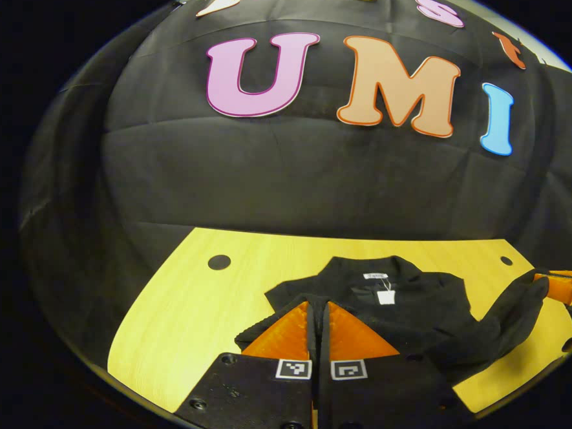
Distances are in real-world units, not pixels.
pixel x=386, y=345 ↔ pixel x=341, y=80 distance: 21.5 in
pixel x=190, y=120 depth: 18.2 in
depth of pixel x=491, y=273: 12.0 in
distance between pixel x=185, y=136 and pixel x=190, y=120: 2.1 in
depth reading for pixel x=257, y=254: 18.3 in
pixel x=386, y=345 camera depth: 2.9 in
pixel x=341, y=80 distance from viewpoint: 15.0 in
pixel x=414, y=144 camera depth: 16.5 in
